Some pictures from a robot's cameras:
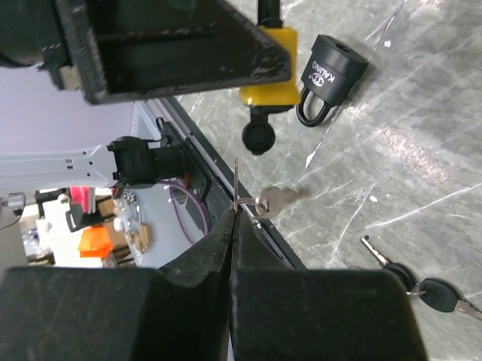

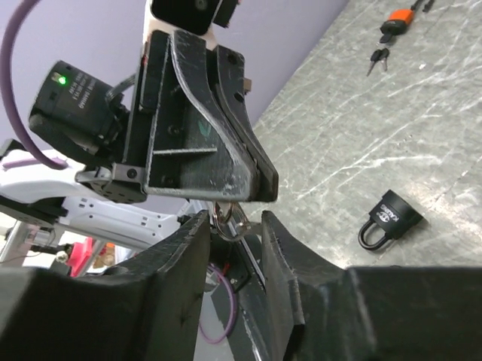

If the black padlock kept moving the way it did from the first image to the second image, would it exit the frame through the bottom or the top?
the bottom
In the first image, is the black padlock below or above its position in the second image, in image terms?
above
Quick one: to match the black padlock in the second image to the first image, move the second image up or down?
up
